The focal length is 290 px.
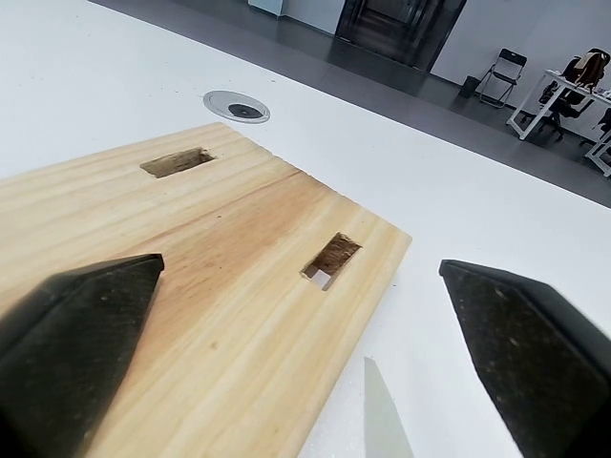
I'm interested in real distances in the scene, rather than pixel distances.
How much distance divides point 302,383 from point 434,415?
0.231 ft

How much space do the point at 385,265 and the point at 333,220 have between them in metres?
0.036

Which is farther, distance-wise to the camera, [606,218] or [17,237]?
[606,218]

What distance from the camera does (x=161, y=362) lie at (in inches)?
3.37

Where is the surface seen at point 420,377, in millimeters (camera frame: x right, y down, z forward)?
(53, 60, 132)

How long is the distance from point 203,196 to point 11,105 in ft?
0.583

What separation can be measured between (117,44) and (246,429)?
15.70 inches

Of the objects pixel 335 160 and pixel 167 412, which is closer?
pixel 167 412

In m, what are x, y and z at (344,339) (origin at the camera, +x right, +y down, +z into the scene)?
(0.015, 0.035, 0.108)

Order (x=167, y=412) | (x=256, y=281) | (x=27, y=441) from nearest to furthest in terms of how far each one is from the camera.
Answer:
(x=27, y=441), (x=167, y=412), (x=256, y=281)

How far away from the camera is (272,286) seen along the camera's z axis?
0.375 feet

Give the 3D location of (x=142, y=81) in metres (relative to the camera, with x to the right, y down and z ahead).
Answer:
(-0.150, -0.153, 0.270)

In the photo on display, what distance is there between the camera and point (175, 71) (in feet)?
1.001

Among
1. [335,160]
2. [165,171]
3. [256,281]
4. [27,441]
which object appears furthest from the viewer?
[335,160]

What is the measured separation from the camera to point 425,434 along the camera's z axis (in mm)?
116

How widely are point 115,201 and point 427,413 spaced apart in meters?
0.159

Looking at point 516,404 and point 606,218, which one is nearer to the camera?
point 516,404

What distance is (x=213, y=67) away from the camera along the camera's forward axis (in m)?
0.340

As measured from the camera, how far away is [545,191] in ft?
1.167

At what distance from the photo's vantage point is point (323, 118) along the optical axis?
1.083ft

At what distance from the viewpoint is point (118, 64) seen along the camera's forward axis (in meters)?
0.280

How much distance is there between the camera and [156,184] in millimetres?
136

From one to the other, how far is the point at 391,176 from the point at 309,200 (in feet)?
0.491
